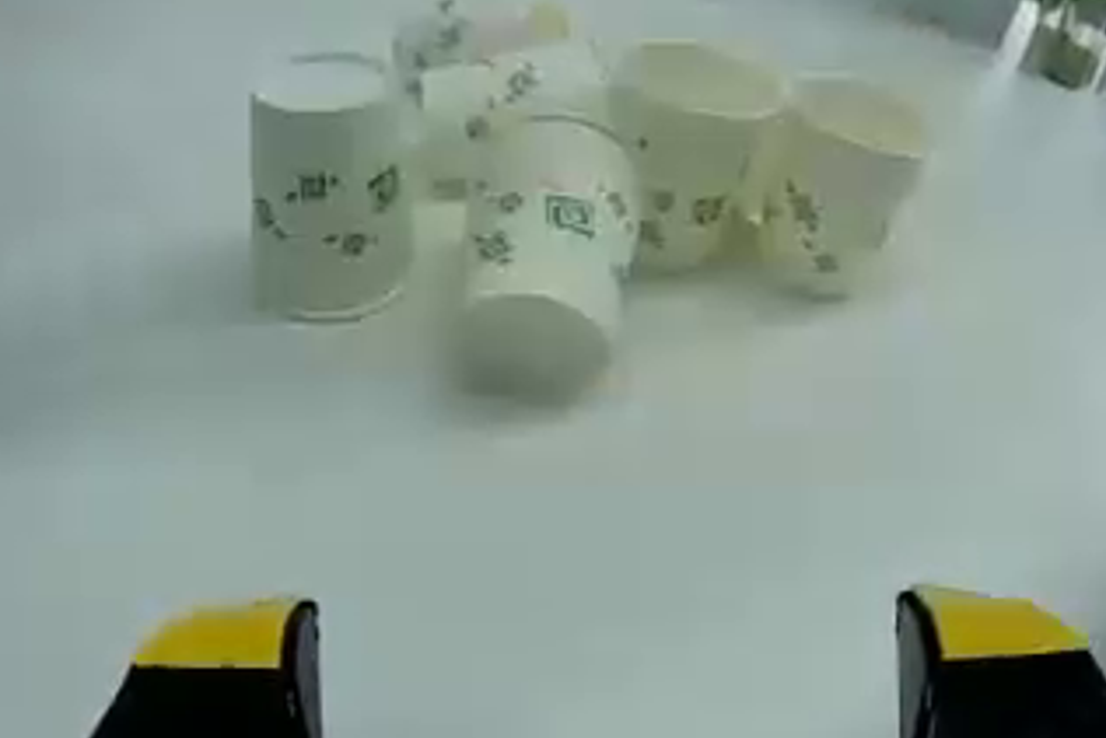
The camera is 0.198m above the table.
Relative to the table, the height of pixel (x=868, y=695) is 0.000m.
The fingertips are 0.082m off the table.
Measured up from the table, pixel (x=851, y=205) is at 0.053m.
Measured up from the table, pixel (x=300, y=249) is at 0.031m.
